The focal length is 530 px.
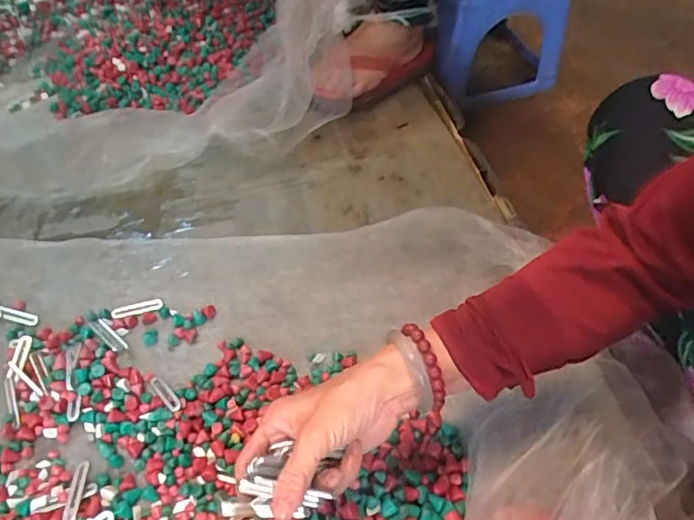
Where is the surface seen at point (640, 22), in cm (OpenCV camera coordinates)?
(70.0, -56.7, 130.6)

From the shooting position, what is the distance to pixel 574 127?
1.056 m

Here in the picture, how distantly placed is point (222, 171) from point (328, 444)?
48.7 cm

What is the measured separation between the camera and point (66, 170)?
761 millimetres

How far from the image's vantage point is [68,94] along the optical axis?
0.822m

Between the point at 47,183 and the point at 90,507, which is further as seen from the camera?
the point at 47,183

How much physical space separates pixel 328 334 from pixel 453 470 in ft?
0.625

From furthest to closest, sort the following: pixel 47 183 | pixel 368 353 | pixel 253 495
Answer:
1. pixel 47 183
2. pixel 368 353
3. pixel 253 495

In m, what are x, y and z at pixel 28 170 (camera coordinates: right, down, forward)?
(-0.454, -0.126, 0.761)

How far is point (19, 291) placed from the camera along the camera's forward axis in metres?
0.634

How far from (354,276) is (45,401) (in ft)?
1.162

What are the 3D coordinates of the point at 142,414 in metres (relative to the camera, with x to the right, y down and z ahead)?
(-0.210, 0.159, 0.539)

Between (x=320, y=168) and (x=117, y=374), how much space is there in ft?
1.255

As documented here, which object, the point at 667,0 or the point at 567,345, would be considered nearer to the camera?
the point at 567,345

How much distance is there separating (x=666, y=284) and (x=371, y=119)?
558mm

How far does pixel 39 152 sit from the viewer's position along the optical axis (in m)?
0.777

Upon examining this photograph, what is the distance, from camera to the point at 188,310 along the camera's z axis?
24.32 inches

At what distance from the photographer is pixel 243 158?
2.363ft

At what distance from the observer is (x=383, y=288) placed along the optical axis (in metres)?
0.622

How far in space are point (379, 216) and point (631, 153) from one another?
294 mm

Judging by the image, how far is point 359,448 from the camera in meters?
0.370

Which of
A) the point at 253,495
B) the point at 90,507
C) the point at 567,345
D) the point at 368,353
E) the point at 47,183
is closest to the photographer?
the point at 253,495

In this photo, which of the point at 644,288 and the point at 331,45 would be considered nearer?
the point at 644,288
